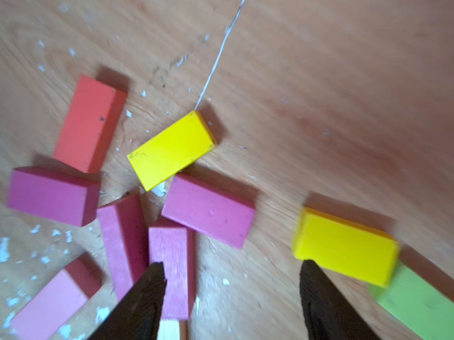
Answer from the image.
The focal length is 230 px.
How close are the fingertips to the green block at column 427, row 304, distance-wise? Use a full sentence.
The straight-line distance between the gripper tips and the green block at column 427, row 304 is 13.9 cm.

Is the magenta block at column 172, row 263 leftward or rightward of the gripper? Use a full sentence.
The lateral correction needed for the magenta block at column 172, row 263 is to the left.

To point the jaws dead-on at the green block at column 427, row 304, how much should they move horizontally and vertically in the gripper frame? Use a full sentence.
In the gripper's own frame, pointing the fingers straight at the green block at column 427, row 304 calls for a shift of 12.3 cm right and 6.1 cm down.

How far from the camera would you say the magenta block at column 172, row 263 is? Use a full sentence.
The distance from the camera to the magenta block at column 172, row 263 comes out to 16.1 cm.

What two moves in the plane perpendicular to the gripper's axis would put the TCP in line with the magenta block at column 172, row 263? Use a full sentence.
To line the gripper up with the magenta block at column 172, row 263 in its own frame, it should move 4.5 cm left and 5.3 cm down.

